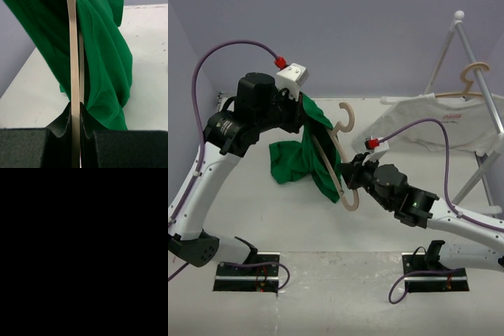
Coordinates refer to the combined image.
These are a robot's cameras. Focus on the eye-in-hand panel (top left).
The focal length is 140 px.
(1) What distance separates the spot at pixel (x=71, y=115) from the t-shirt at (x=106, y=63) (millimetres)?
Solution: About 111 mm, straight-line.
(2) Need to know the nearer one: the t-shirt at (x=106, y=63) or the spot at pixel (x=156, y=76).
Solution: The t-shirt at (x=106, y=63) sits closer.
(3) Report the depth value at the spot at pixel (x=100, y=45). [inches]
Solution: That's 6.7 in.
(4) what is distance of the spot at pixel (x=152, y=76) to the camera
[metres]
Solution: I'd estimate 0.404 m.
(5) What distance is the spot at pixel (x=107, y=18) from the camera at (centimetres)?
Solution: About 19.1 cm.
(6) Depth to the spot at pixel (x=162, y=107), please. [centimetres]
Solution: That's 35.5 cm.
